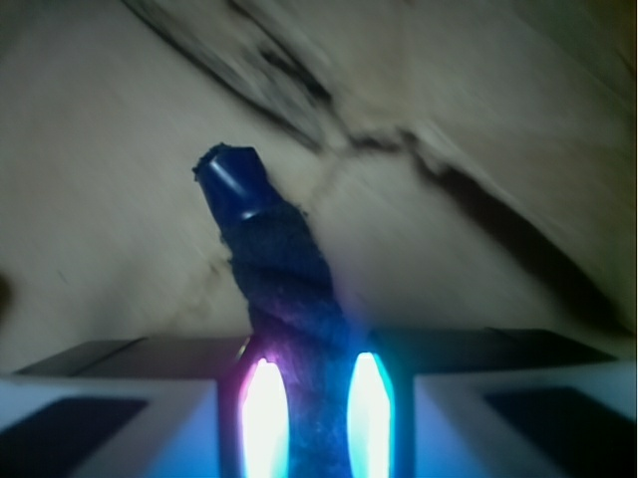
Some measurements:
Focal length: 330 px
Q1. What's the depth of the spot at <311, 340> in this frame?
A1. 62 mm.

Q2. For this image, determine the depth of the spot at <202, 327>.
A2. 65 mm.

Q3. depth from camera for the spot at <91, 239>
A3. 65 mm.

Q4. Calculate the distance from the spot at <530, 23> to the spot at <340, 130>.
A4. 57 mm.

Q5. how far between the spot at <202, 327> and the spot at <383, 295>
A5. 37 mm.

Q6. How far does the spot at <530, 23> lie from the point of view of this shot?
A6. 73 mm.

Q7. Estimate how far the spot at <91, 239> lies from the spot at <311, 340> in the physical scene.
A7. 48 mm.

